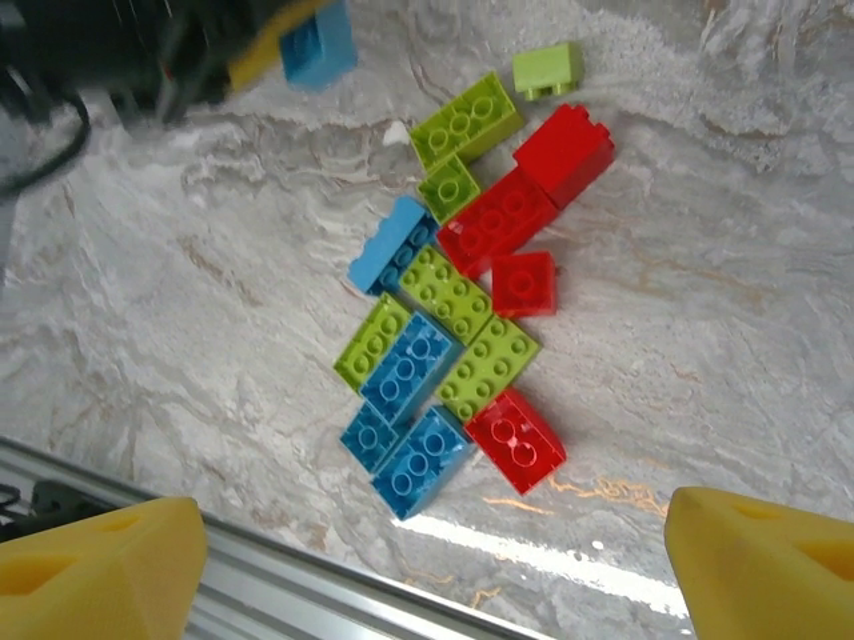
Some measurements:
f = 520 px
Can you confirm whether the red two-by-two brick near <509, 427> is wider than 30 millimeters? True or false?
true

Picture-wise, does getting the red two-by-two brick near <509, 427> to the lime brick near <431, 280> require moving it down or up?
up

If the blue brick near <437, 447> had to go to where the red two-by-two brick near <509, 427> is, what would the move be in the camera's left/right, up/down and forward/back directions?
right 38 millimeters, up 17 millimeters, back 26 millimeters

